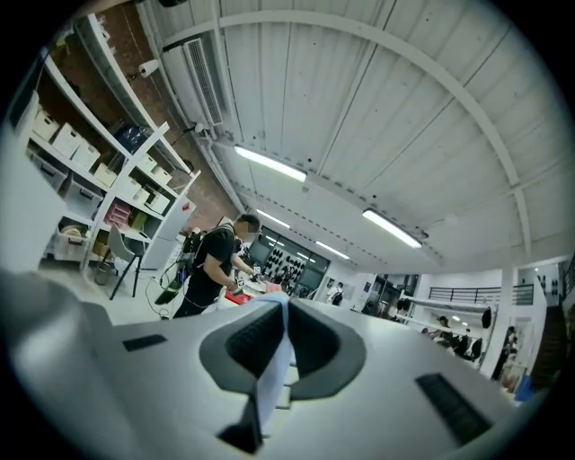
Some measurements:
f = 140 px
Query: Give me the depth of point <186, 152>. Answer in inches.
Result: 82 inches
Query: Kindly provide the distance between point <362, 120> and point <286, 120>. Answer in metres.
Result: 0.94 metres
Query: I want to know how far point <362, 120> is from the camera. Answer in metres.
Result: 1.05 metres
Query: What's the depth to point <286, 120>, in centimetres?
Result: 146 centimetres
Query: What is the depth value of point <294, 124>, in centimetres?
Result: 147 centimetres
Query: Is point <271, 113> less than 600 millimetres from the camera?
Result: no
